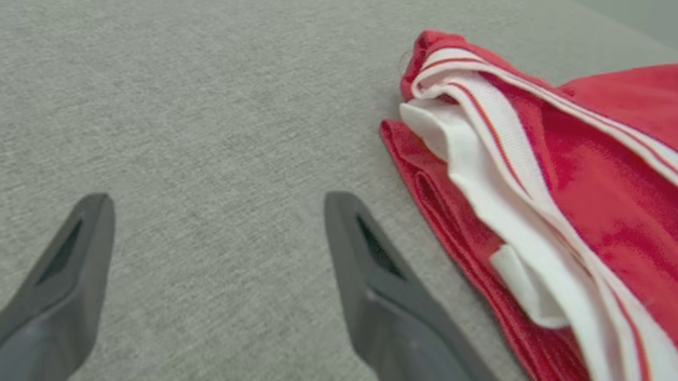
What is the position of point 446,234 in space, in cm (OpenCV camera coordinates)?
(3.5, 1.5, 18.8)

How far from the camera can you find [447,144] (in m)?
0.196

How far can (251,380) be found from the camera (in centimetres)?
12.9

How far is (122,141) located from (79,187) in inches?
1.07

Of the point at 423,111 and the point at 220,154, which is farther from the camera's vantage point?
the point at 423,111

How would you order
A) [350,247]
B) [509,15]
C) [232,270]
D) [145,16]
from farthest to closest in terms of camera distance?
[509,15] → [145,16] → [232,270] → [350,247]

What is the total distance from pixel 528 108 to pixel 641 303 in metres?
0.079

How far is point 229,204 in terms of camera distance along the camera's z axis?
0.549ft

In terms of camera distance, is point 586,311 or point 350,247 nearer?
point 350,247

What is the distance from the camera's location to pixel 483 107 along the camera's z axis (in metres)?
0.203

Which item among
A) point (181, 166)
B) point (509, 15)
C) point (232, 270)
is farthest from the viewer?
point (509, 15)

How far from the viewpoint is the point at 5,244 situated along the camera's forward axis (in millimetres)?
129

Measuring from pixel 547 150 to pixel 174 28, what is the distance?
170 mm

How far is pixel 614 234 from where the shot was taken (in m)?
0.197

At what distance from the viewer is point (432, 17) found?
13.55 inches

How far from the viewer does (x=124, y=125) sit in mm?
179

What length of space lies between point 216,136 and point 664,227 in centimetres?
15.7

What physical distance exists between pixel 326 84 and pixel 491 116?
0.074 m

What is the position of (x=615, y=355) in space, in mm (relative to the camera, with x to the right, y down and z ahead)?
(76, 46, 163)

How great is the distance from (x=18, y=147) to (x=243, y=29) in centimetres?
13.8

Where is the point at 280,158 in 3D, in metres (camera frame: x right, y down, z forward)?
(-0.021, -0.012, 0.192)

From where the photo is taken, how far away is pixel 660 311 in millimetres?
176

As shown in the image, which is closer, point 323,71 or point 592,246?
point 592,246
